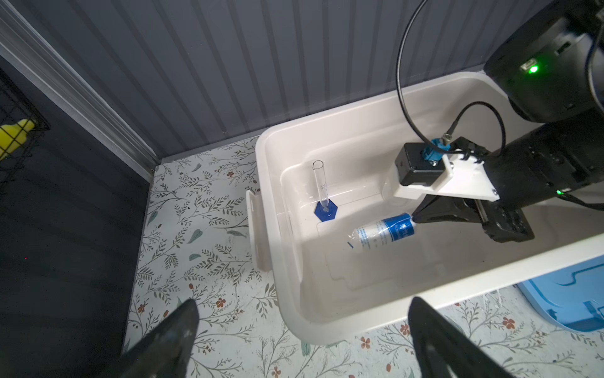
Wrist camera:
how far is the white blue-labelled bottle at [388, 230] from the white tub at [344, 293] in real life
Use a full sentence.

The vector from the white tub at [344, 293] to the white blue-labelled bottle at [388, 230] has a length of 115 mm.

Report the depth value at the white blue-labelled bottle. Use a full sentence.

The white blue-labelled bottle sits 300 mm from the camera.

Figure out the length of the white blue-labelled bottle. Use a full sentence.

In the real world, the longest dimension of the white blue-labelled bottle is about 111 mm.

